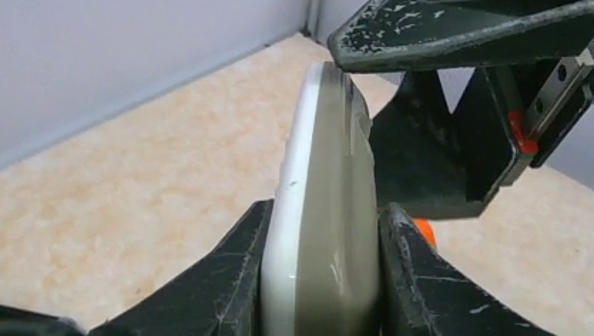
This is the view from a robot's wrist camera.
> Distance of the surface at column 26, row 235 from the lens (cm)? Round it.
66 cm
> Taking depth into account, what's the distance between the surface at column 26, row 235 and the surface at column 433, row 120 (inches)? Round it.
20 in
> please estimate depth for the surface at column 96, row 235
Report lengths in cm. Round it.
67 cm
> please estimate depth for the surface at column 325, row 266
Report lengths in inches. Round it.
4 in
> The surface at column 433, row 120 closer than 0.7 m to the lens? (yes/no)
yes
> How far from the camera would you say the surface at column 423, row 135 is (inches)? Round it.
11 in
